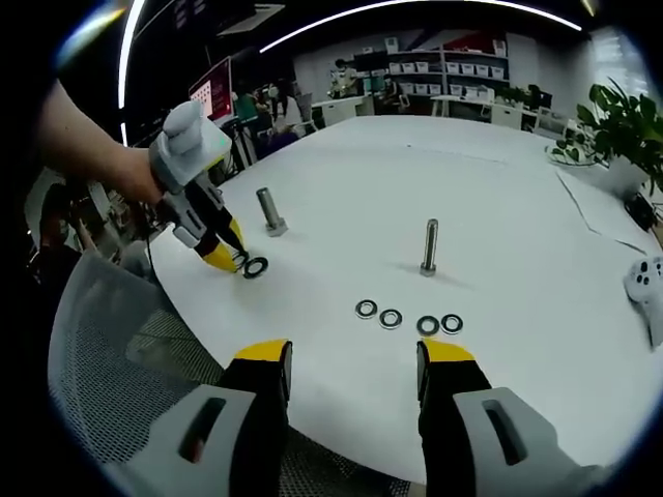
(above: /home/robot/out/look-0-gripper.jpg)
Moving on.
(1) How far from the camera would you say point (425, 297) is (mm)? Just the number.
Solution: 187
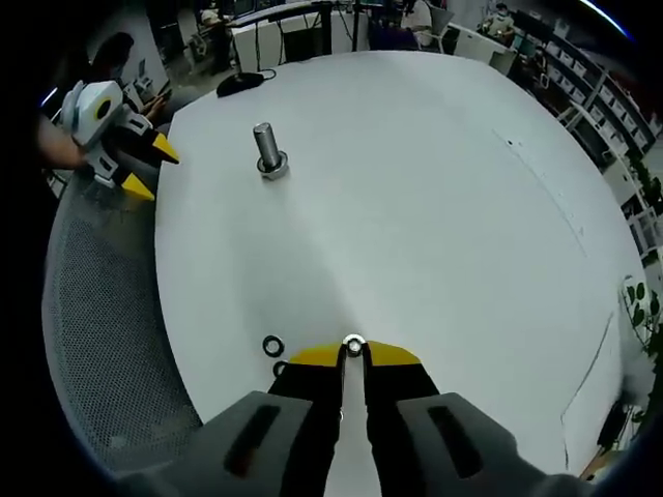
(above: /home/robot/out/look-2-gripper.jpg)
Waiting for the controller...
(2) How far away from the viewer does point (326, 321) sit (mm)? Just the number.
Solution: 177
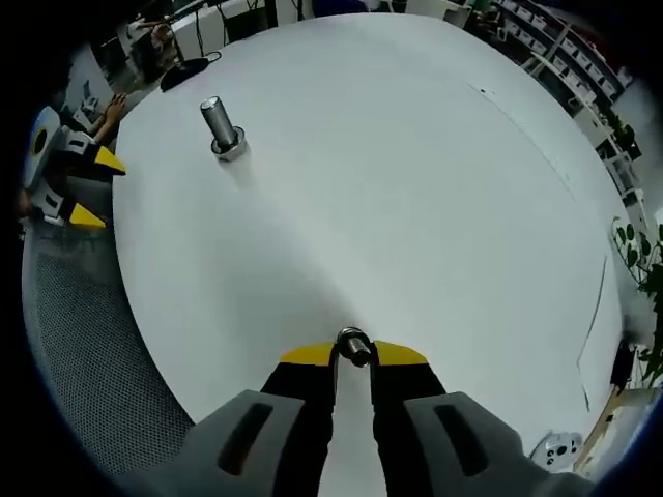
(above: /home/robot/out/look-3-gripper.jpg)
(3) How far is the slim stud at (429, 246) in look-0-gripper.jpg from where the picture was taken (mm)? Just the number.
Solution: 186
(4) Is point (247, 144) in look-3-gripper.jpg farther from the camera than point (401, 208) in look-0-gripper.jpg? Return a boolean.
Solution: False
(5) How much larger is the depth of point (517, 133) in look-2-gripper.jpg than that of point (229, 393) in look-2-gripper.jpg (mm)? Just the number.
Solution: 171
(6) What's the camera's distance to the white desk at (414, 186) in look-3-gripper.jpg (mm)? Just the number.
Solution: 183
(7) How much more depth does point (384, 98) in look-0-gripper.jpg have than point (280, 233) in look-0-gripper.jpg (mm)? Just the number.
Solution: 3481
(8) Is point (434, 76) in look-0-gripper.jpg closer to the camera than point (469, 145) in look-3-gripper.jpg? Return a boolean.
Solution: False
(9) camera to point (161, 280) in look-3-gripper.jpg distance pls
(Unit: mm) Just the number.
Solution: 145
